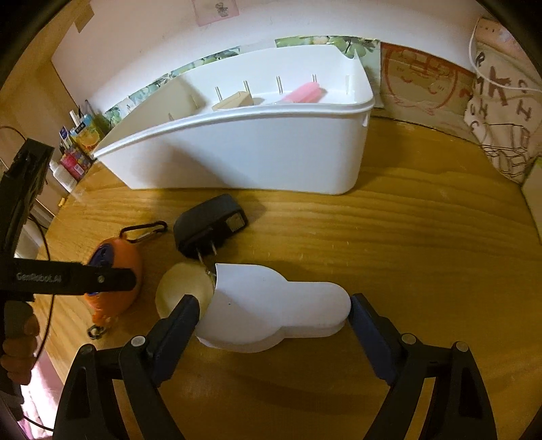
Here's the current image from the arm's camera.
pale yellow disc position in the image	[183, 288]
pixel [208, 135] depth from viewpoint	13.1 centimeters
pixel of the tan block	[234, 102]
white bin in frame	Yes
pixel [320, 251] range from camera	14.8 centimeters
